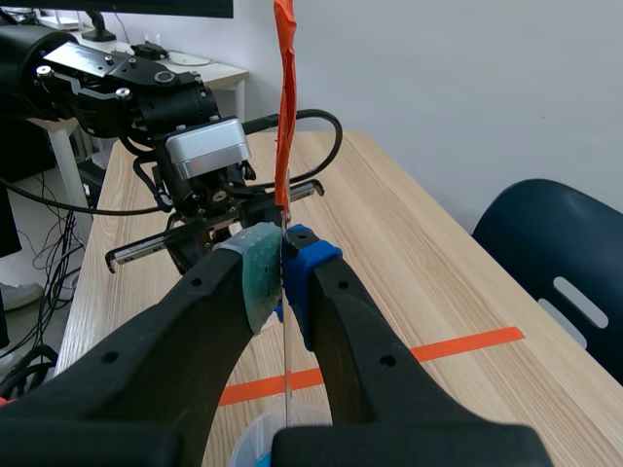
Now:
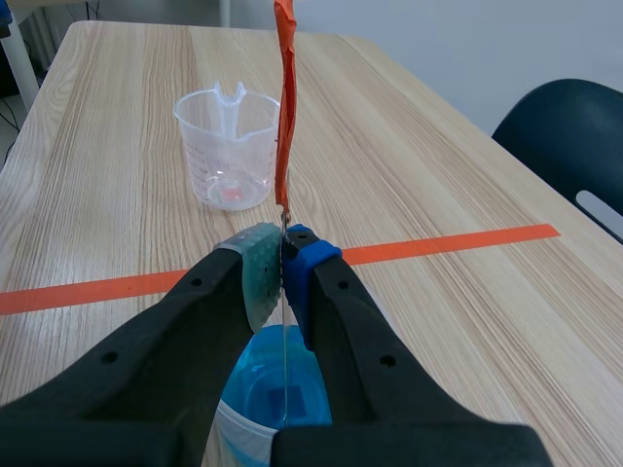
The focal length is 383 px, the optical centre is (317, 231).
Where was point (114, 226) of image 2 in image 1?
hidden
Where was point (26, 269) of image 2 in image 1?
hidden
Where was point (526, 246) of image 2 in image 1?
[493, 351]
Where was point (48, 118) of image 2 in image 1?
[102, 245]
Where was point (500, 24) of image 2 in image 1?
[483, 116]
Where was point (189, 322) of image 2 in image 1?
on the gripper
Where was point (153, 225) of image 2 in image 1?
hidden
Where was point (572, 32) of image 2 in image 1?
[545, 125]
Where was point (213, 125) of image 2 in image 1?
hidden
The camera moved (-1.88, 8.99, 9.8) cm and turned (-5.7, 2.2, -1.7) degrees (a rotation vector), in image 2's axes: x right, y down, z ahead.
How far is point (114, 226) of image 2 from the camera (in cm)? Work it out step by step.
Same point in image 1: hidden, so can't triangulate
Depth: about 32.8 cm
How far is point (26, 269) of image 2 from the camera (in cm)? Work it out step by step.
Same point in image 1: hidden, so can't triangulate
Depth: about 28.4 cm
